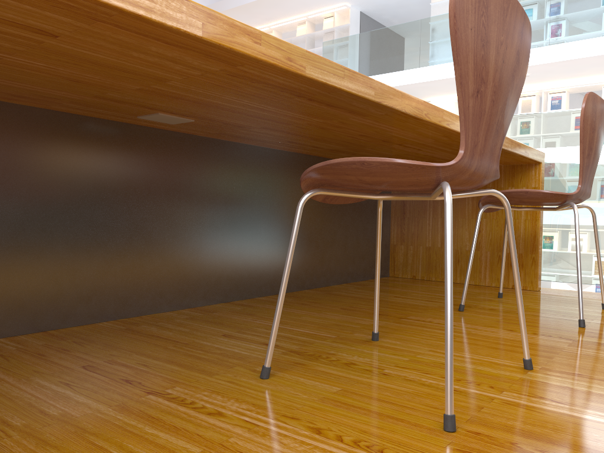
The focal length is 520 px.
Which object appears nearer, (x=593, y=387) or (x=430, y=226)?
(x=593, y=387)

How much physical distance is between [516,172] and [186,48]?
1896 millimetres

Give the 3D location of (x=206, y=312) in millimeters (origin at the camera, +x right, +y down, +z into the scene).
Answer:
(-297, 266, 1621)

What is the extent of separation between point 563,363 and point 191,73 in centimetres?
97

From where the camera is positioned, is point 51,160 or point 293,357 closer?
point 293,357

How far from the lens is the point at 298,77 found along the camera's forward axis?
0.96 meters

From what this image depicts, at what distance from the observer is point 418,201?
8.59ft

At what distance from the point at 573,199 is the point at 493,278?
82 cm

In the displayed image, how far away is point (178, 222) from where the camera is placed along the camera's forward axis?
5.36ft

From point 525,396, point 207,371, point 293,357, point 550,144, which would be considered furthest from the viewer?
point 550,144

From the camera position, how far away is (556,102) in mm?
7729

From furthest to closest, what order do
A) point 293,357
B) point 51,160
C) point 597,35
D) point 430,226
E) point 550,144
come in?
point 597,35 → point 430,226 → point 550,144 → point 51,160 → point 293,357

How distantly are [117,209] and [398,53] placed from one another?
24.4 feet

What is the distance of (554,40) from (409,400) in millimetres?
7160

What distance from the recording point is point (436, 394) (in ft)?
2.97

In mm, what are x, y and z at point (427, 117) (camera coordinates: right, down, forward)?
(326, -282, 1353)

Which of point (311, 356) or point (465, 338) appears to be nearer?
point (311, 356)

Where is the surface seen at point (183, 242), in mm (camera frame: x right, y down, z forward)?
(-374, 49, 1654)

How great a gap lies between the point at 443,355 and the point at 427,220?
1483mm

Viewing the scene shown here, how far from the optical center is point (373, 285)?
7.68ft

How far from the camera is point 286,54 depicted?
90 centimetres

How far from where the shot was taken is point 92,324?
141 cm

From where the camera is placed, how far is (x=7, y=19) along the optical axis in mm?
696
